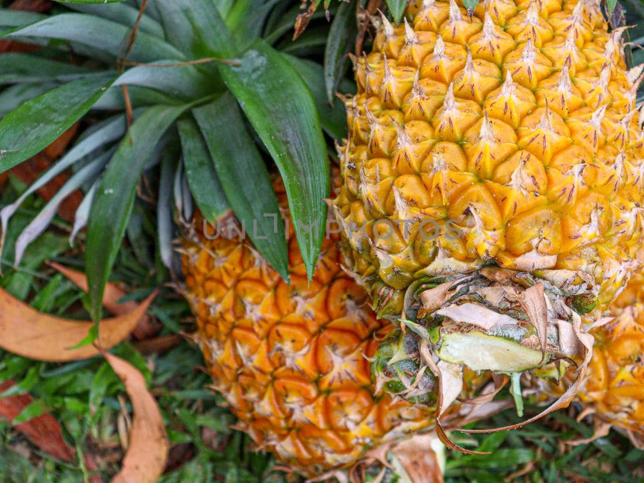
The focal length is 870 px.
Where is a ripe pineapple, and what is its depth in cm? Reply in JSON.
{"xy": [494, 167], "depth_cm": 32.3}
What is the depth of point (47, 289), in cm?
49.0
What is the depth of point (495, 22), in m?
0.34
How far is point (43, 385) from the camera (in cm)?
48.3
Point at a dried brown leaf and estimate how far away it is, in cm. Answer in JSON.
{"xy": [141, 441], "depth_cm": 47.3}
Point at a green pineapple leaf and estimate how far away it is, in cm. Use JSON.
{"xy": [286, 136], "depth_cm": 35.7}
